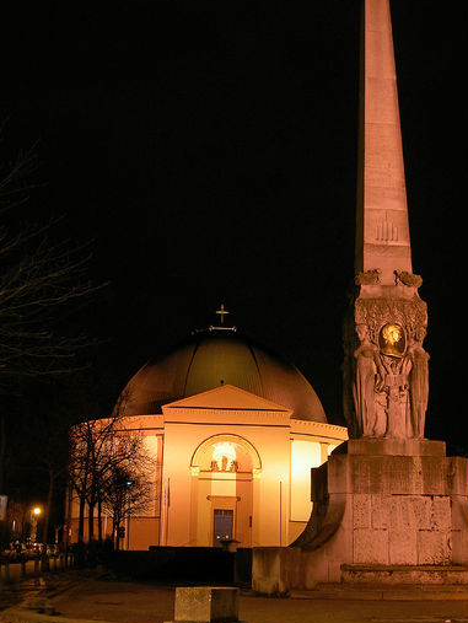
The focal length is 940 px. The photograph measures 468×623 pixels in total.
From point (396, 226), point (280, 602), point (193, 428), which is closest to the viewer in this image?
point (280, 602)

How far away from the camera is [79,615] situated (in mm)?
15239

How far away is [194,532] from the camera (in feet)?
216

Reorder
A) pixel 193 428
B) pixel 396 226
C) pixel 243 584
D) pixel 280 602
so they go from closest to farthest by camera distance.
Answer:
pixel 280 602 → pixel 396 226 → pixel 243 584 → pixel 193 428

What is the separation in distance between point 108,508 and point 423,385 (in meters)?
43.6

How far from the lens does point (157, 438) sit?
2655 inches

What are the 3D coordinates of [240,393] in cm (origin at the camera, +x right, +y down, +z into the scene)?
(44, 584, 6694)

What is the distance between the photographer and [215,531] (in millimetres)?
68455

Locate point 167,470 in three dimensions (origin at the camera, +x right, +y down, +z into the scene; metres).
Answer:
(-4.62, 11.04, 65.88)

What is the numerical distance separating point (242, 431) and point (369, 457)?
48298 millimetres

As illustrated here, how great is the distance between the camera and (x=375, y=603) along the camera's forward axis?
17.2 meters

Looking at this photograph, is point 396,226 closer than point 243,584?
Yes

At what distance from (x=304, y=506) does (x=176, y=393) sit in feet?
41.9

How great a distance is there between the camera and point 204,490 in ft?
224

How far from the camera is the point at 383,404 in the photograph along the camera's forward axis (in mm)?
19950

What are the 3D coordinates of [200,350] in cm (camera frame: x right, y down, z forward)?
(-262, 311, 7452)

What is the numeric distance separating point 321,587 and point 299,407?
56024 mm

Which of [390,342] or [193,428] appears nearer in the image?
[390,342]

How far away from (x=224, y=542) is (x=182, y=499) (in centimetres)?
2185

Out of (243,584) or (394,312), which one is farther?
(243,584)

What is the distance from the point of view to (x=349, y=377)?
20.5 metres

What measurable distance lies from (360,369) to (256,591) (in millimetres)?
5095

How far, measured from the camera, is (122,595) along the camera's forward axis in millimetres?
20856
